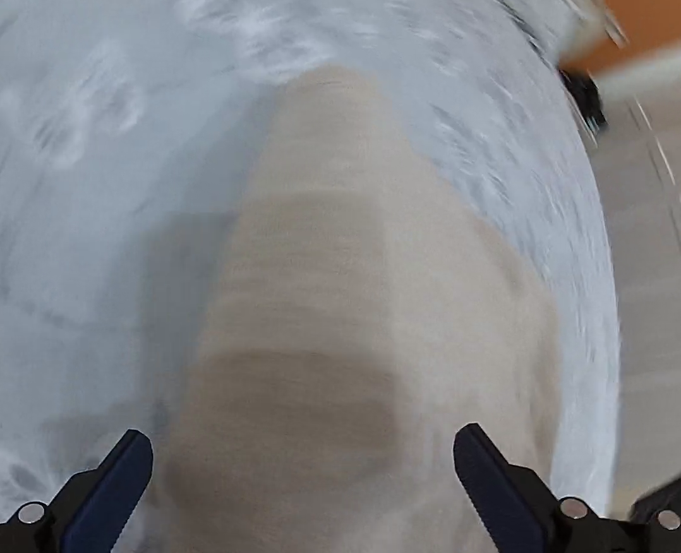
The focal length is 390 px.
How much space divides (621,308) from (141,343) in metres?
1.77

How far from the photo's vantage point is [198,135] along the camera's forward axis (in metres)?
0.18

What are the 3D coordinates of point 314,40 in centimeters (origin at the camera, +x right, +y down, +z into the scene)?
(-1.6, -19.0, 26.6)

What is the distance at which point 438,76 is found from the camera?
393mm

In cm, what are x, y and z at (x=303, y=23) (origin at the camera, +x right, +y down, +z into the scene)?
(-2.4, -20.7, 26.5)

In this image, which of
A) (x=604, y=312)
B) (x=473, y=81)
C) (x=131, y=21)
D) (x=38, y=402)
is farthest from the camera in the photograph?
(x=604, y=312)

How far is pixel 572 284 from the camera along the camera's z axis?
1.747 ft

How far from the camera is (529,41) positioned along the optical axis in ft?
3.59

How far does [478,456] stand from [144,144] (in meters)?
0.18

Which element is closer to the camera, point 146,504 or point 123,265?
point 146,504

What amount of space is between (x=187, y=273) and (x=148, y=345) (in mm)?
36

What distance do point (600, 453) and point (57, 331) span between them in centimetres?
80.8

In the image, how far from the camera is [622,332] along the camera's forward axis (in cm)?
129.0

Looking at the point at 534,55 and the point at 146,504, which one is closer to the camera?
the point at 146,504

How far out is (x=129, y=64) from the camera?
161mm

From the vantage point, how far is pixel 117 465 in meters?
0.08

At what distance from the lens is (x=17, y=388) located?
0.318 feet

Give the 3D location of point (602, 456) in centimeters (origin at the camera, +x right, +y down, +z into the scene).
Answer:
(52.7, 32.8, 56.7)

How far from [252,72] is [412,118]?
15.8 centimetres

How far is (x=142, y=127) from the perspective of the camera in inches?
6.29

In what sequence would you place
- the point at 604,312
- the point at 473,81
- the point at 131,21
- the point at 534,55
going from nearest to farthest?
the point at 131,21 < the point at 473,81 < the point at 604,312 < the point at 534,55

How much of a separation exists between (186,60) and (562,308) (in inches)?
20.29

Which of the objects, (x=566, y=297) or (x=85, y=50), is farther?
(x=566, y=297)
